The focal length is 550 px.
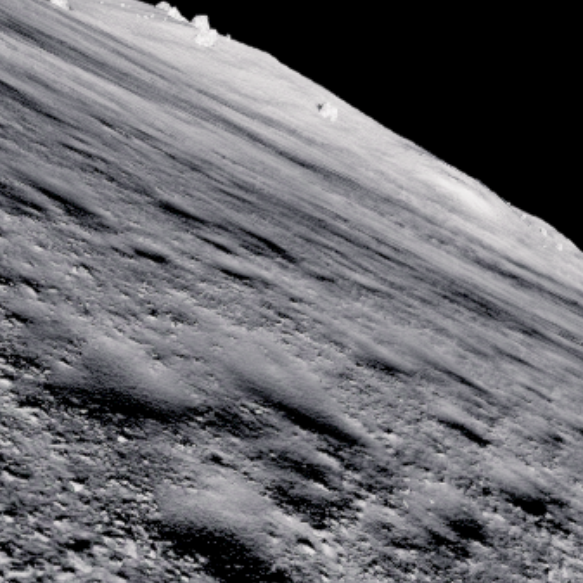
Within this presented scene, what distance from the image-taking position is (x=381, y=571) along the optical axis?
3.21 m

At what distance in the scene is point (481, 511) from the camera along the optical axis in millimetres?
4610

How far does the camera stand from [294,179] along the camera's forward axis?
947 inches

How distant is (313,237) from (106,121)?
233 inches

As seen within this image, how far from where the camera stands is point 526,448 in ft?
21.9

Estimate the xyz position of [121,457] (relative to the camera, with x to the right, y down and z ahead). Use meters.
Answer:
(-0.93, 0.90, 2.89)

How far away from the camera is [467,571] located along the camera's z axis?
3693 mm

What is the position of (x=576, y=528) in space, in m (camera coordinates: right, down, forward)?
(2.58, 2.18, 5.29)

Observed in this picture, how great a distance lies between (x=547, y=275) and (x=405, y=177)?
24.7m

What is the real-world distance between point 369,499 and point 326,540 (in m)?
0.76

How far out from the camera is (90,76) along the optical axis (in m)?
21.8

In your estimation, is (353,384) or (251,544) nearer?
(251,544)

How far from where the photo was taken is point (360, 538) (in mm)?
3399

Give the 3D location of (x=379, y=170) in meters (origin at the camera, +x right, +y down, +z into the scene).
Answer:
(11.01, -15.58, 73.84)

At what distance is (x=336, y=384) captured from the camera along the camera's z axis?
18.0 ft

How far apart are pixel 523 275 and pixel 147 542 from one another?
41786mm

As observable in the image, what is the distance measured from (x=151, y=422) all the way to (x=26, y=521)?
3.80 feet

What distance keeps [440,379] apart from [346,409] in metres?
2.79

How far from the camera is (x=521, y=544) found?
4441 mm

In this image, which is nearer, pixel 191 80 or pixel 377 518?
pixel 377 518

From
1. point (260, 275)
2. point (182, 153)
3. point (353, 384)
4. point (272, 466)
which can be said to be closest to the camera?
point (272, 466)

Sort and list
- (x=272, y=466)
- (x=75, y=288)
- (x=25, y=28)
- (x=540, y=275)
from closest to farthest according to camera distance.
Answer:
(x=272, y=466)
(x=75, y=288)
(x=25, y=28)
(x=540, y=275)
